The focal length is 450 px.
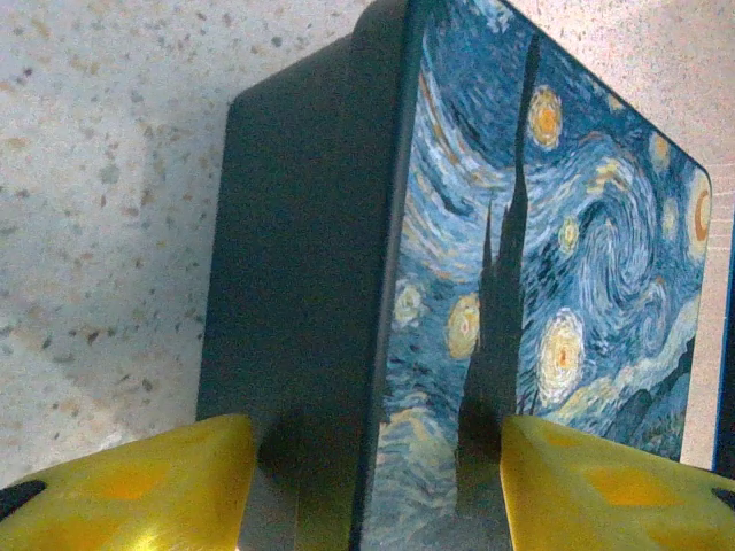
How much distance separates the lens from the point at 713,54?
419 millimetres

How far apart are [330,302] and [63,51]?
0.282 feet

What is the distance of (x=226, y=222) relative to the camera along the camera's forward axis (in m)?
0.114

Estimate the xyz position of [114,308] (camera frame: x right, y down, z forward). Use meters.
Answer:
(-0.063, 0.008, 0.110)

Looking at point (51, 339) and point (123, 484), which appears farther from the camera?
point (51, 339)

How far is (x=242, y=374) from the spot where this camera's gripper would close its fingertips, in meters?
0.032

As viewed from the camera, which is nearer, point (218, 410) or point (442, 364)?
point (442, 364)

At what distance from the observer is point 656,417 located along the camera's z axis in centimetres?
15.1

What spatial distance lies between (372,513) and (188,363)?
0.243 feet

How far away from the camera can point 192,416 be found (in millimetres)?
125

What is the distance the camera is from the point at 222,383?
0.356 ft

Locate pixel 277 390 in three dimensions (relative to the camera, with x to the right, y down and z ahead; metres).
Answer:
(-0.018, 0.023, 0.088)

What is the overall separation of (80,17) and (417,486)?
0.123m

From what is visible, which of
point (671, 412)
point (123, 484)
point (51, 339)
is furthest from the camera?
point (671, 412)

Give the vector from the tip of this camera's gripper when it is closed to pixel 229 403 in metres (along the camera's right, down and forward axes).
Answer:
(-0.034, -0.004, 0.012)

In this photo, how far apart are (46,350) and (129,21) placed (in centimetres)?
8.1

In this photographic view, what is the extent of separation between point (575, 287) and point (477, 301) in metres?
0.038

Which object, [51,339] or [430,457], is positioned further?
[51,339]

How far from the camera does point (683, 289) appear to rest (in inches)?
6.18

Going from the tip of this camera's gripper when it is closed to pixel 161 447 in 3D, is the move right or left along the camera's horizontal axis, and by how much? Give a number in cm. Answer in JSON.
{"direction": "left", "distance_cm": 3.6}

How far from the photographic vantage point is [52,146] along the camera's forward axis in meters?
0.100

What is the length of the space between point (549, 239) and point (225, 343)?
79 mm

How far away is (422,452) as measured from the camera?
0.251ft

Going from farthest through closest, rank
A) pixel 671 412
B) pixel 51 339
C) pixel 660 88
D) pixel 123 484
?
pixel 660 88
pixel 671 412
pixel 51 339
pixel 123 484

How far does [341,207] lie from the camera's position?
0.252 feet

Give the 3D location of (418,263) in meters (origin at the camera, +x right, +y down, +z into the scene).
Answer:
(0.008, -0.002, 0.072)

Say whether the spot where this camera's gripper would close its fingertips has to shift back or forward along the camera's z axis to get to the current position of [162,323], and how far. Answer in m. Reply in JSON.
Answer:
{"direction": "forward", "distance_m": 0.025}
